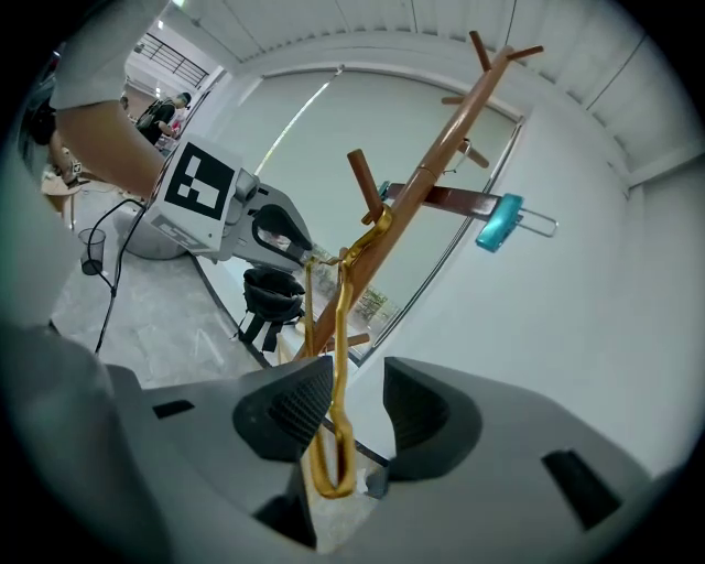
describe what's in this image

A gripper's-eye view of a bright white room shows a gold hanger on or beside a brown coat rack with pegs, a second gripper with a black and white marker reaching in from the left, and a wooden hanger with a teal clip hanging on the right.

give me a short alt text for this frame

Wrist camera view of two grippers working at a coat rack with hangers.

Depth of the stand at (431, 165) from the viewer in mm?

179 mm

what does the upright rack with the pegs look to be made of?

It looks like brown wood.

